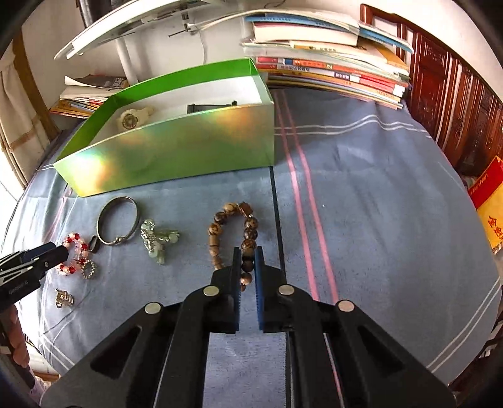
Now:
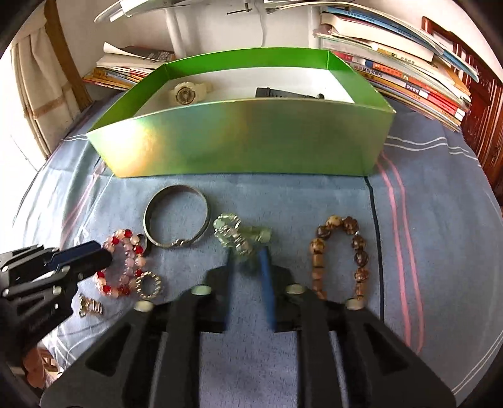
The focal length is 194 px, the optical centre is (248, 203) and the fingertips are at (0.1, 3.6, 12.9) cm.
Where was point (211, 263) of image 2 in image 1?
[141, 253]
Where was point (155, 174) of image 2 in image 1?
[107, 191]
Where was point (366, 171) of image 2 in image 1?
[271, 161]
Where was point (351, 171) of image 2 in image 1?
[253, 163]
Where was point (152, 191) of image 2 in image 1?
[104, 204]
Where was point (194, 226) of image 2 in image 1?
[130, 226]
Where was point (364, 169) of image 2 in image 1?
[269, 159]
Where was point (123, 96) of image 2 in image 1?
[81, 126]
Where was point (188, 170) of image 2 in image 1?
[130, 184]
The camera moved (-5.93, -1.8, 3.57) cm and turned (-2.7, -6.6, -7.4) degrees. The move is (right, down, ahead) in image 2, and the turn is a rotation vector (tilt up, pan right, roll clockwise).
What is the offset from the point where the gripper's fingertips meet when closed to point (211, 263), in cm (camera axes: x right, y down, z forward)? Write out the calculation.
Same point in image 1: (141, 253)
Lens distortion: too large to triangulate
Depth by eye ≈ 13.2 cm
Right of the camera ≈ -2.7 cm
Down from the camera ≈ 4.3 cm
Offset = (right, down, depth) - fingertips = (-2.7, 4.3, 13.2) - (0.1, 3.6, 12.9) = (-2.8, 0.7, 0.3) cm
Between the fingers? maybe
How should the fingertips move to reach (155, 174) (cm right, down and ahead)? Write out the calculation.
Same point in image 1: (107, 191)
Lens distortion: too large to triangulate
Depth by eye ≈ 18.5 cm
Right of the camera ≈ -9.8 cm
Down from the camera ≈ -3.0 cm
Offset = (right, down, depth) - fingertips = (-9.8, -3.0, 18.5) - (0.1, 3.6, 12.9) = (-9.9, -6.6, 5.6) cm
Between the fingers? no
